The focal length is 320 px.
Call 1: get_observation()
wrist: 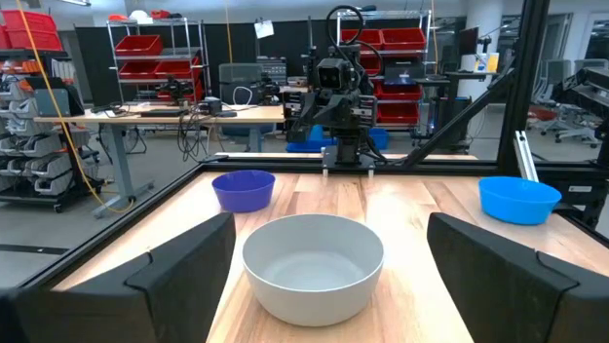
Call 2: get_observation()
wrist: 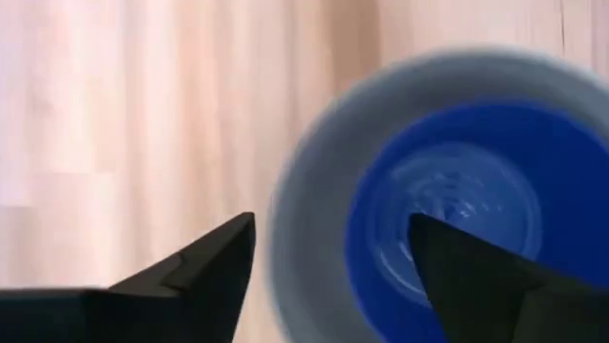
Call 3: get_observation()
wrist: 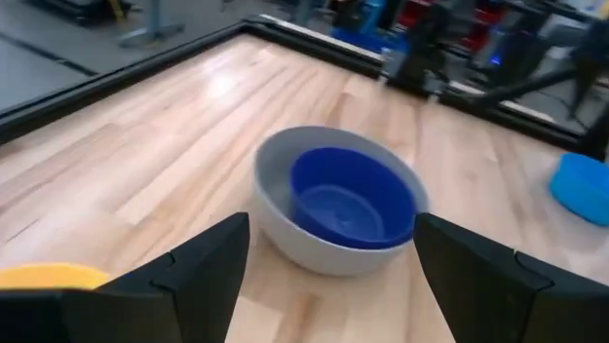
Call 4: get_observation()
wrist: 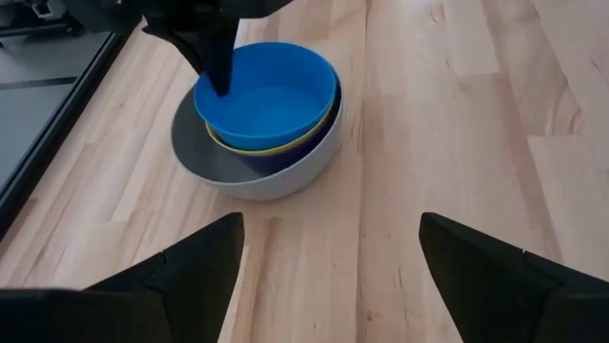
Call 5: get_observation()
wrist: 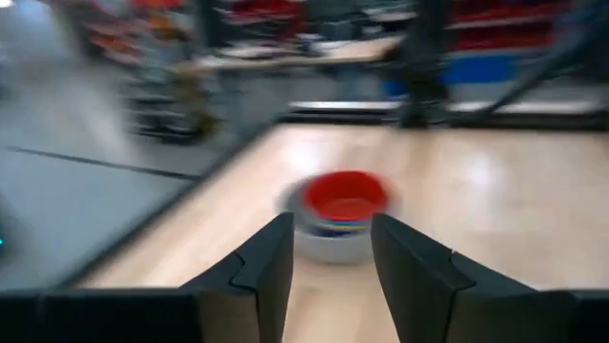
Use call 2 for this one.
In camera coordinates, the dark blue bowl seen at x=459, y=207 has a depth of 16 cm.
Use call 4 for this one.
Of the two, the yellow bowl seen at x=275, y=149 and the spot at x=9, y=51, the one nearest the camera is the yellow bowl seen at x=275, y=149.
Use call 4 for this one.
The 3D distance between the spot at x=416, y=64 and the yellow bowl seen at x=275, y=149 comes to 20 cm.
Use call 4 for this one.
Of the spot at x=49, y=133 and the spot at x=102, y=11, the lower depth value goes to the spot at x=102, y=11.
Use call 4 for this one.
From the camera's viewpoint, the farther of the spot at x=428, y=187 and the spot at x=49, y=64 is the spot at x=49, y=64.
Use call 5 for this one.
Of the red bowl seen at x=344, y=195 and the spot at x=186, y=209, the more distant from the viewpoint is the spot at x=186, y=209.
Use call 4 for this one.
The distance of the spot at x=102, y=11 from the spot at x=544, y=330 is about 25 cm.
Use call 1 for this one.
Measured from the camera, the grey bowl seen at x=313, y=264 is 41 cm away.
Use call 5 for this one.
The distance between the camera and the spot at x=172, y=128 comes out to 323 cm.
